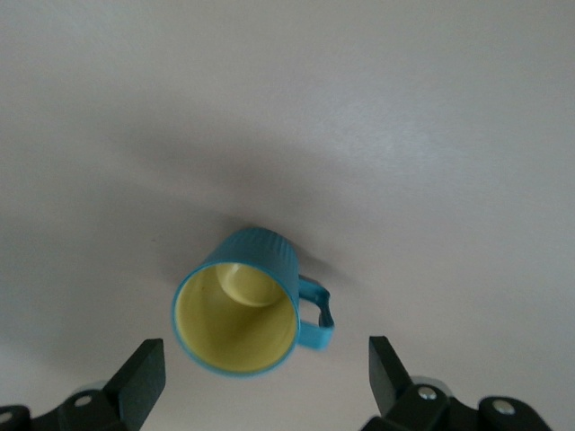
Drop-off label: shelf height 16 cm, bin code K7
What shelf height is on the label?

16 cm

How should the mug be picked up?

Grip it gently by the handle or rim so it doesn't slip or get knocked.

Measure the cup at column 238, row 311 to the spot at column 154, row 240, straight line. No need to be exact. Spell it out.

Four inches

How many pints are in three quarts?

Six pints

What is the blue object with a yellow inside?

A mug

I want to know how far the spot at column 463, row 163 is from the camera. No need to be exact. Spell it out.

Eleven inches

The cup at column 238, row 311 — depth? No need to be exact. Spell it out.

Twelve inches

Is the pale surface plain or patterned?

The surface is plain, with soft shadows on it.

